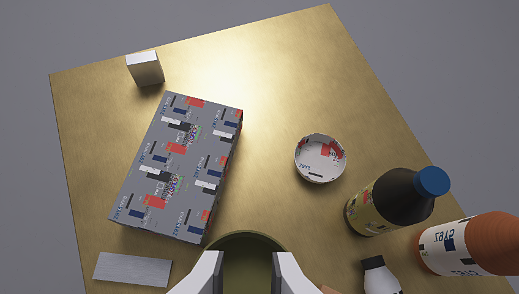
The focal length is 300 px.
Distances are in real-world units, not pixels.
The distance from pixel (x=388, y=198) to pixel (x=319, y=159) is 0.166 metres.
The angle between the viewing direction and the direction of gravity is 23°.
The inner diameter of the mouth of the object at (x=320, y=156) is 0.079 metres.
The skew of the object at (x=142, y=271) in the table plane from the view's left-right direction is 6°.
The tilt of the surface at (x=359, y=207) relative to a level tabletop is 90°.
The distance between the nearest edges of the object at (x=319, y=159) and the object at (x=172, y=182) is 0.092 metres.
